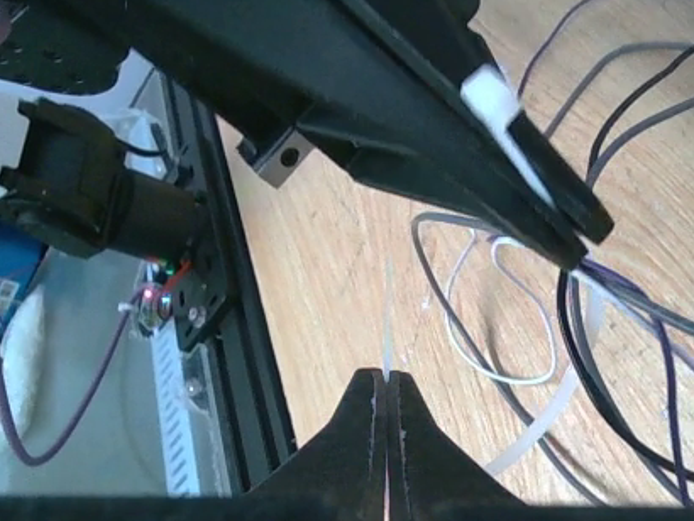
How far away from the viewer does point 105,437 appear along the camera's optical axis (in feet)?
1.837

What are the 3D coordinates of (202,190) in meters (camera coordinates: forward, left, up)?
(0.539, 0.112, 0.054)

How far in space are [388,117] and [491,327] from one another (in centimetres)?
17.6

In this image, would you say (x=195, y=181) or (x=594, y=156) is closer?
(x=594, y=156)

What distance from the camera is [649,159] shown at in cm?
25.2

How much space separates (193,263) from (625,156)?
0.338 m

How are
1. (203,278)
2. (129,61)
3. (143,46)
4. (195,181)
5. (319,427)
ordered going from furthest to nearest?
(129,61) > (195,181) > (203,278) > (319,427) > (143,46)

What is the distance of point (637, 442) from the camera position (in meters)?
0.219

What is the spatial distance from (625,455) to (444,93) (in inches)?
6.19

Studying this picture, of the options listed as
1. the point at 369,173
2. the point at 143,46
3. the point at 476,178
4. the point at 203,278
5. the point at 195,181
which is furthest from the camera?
the point at 195,181

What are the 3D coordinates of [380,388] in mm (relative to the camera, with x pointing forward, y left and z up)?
(127, -6, -25)

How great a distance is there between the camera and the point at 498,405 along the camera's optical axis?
10.69 inches

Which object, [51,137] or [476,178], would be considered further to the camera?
[51,137]

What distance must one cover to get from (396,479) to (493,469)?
194mm

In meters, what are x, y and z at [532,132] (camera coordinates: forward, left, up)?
(0.127, -0.036, 0.025)

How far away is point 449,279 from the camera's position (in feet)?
1.037

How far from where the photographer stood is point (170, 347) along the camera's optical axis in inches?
20.29

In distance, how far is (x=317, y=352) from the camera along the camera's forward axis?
38.1 cm

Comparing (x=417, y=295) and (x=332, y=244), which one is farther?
(x=332, y=244)

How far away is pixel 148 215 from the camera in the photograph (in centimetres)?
50.0

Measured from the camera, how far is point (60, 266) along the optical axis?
0.809 metres

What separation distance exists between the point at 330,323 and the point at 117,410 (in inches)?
10.60

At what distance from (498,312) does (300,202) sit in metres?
0.195
